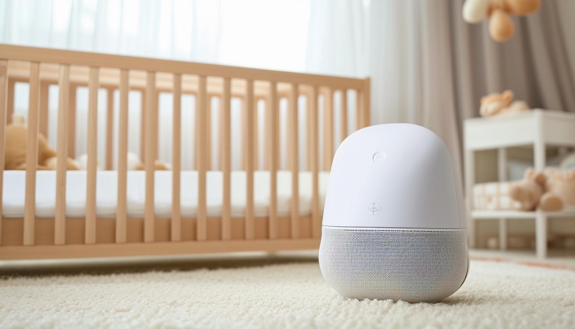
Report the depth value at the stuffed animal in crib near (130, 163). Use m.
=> Roughly 3.03 metres.
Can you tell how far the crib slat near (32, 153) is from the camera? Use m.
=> Approximately 2.39 metres.
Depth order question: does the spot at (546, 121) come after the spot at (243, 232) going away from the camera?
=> yes
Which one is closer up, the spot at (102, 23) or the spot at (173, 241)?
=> That would be the spot at (173, 241).
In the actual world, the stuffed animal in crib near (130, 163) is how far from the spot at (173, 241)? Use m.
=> Around 0.57 metres.
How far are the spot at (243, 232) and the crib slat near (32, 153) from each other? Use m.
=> Approximately 0.68 metres.
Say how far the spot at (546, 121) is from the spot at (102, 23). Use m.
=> About 1.79 metres, straight-line.
